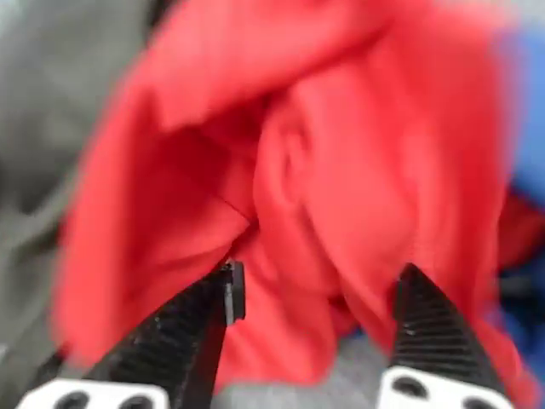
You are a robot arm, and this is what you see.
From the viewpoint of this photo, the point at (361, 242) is 11.8cm away.
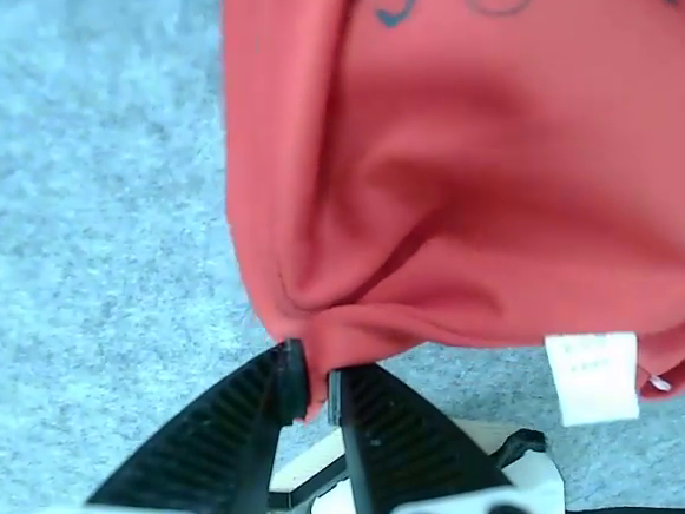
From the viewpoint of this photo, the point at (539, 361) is 18.4cm away.
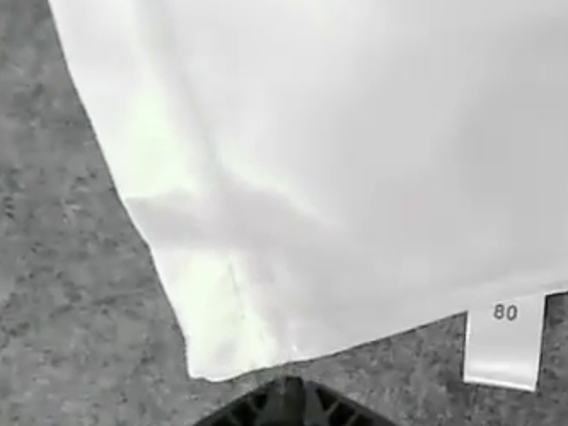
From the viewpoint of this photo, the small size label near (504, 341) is 15.3cm away.
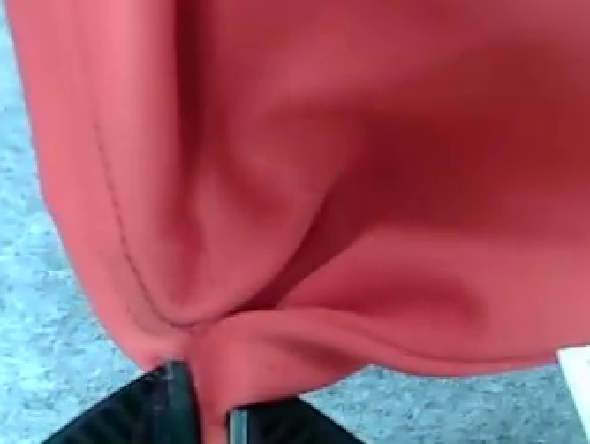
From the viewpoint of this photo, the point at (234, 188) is 12.3cm away.
